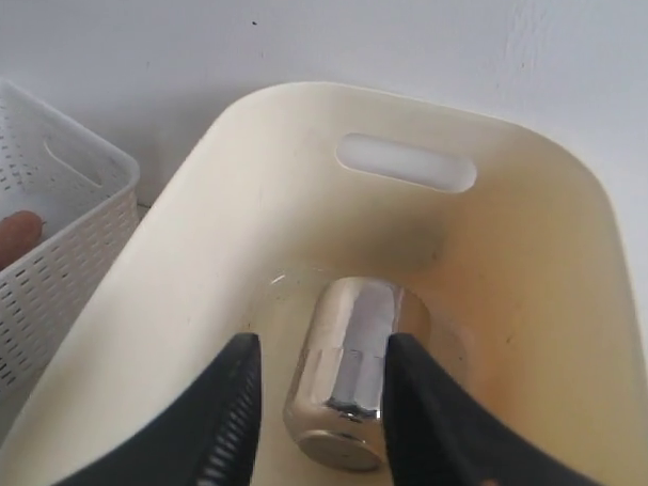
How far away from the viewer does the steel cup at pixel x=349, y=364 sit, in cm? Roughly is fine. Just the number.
25
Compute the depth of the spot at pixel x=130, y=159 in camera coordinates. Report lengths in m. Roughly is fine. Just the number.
0.30
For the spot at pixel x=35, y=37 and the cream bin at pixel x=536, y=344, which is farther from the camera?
spot at pixel x=35, y=37
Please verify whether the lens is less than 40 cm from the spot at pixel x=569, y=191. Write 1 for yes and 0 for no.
1
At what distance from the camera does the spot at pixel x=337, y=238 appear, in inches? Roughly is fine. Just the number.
13
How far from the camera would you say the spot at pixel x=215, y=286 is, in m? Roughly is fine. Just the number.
0.26
